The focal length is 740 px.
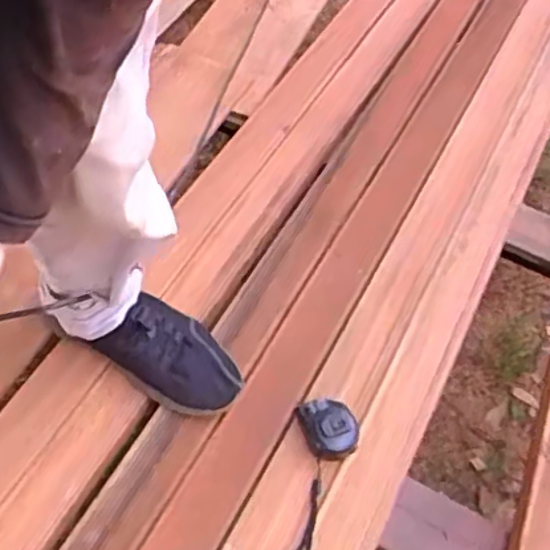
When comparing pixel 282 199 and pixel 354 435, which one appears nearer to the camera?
pixel 354 435

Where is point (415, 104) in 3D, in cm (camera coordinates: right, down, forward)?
(25.4, -30.9, 132.2)

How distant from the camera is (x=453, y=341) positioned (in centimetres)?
106.9

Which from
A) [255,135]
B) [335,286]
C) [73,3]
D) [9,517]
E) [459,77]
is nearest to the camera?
[73,3]

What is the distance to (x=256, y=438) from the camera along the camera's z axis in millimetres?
933

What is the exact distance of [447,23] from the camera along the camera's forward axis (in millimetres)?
1515

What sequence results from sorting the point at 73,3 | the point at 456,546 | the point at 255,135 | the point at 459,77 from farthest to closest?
the point at 459,77 → the point at 255,135 → the point at 456,546 → the point at 73,3

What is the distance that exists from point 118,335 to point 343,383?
0.953 feet

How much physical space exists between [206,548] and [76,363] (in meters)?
0.263

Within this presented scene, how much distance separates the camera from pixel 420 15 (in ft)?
4.898

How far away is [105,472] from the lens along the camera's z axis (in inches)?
35.06

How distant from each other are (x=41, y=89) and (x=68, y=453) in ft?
1.946

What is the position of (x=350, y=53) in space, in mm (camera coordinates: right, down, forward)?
(143, -416, 1357)

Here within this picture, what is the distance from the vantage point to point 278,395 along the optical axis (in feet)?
3.191

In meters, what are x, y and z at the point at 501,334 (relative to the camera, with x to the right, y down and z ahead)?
(0.630, 0.156, 2.163)

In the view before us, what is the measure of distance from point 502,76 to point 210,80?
22.10 inches

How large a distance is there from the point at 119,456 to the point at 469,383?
135.7cm

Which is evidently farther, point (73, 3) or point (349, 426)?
point (349, 426)

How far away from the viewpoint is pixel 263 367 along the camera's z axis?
3.293 feet

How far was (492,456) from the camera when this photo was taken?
75.61 inches

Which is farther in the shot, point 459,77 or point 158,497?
point 459,77

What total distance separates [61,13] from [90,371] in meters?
0.631

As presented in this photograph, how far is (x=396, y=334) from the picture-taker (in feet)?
3.309
